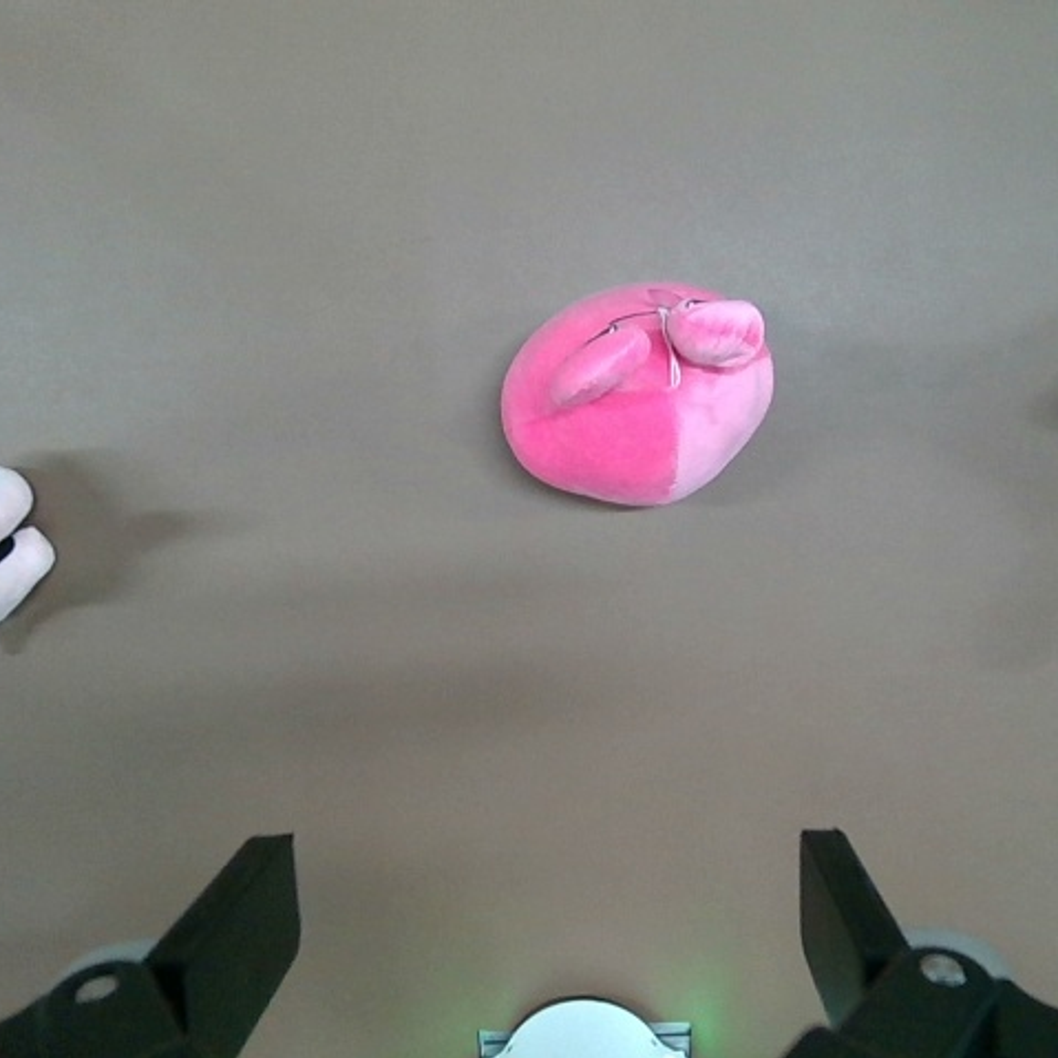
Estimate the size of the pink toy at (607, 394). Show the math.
Physical span ≈ 18.8 cm
Edges: (502, 394), (769, 394)
Apparent span = 769 − 502 = 267 px
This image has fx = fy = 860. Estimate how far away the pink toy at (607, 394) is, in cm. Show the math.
Distance from the camera = focal length × physical span / apparent span = 860 × 18.8 / 267 = 60.6 cm
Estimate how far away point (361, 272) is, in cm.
65.0
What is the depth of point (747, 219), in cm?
64.9
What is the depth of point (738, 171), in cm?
64.4
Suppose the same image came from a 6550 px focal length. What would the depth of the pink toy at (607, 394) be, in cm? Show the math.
Distance from the camera = focal length × physical span / apparent span = 6550 × 18.8 / 267 = 461.2 cm
